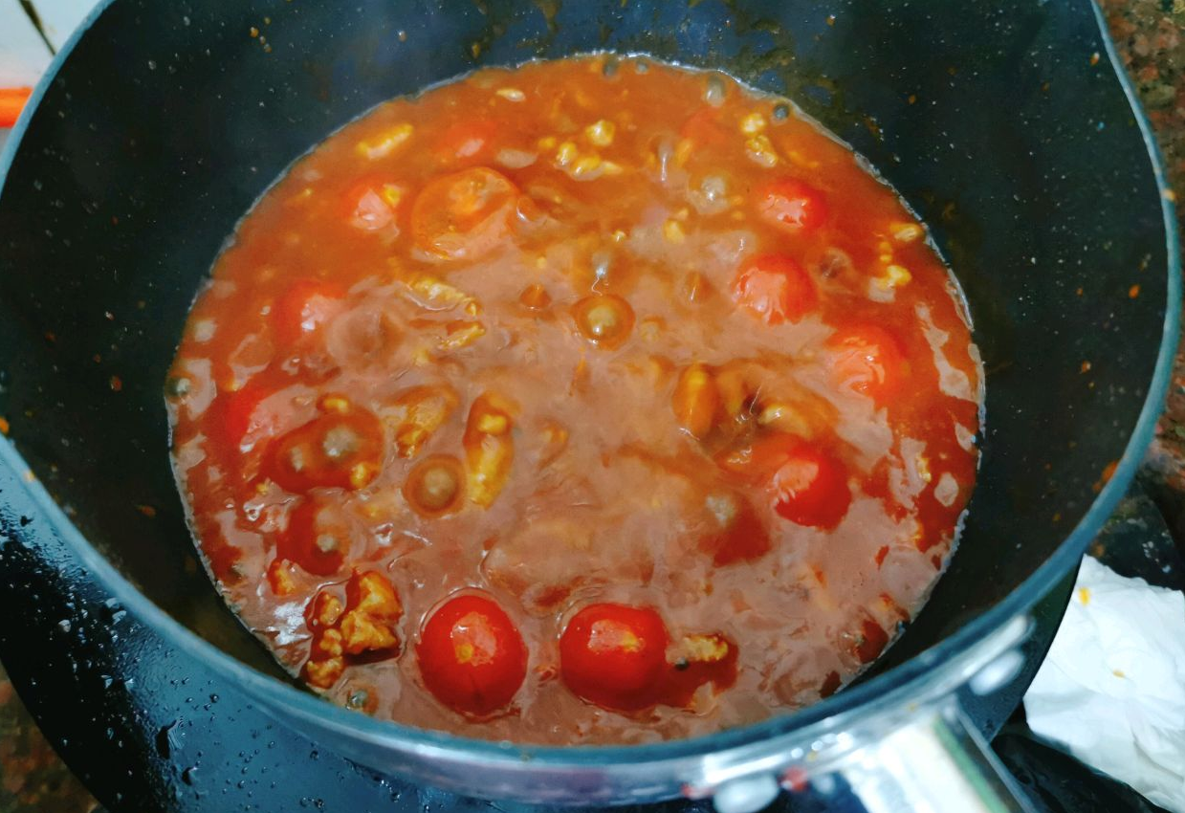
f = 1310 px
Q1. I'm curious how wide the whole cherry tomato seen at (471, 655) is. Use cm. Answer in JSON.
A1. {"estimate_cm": 2.4}

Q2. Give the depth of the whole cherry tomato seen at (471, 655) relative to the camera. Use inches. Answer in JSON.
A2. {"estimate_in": 10.1}

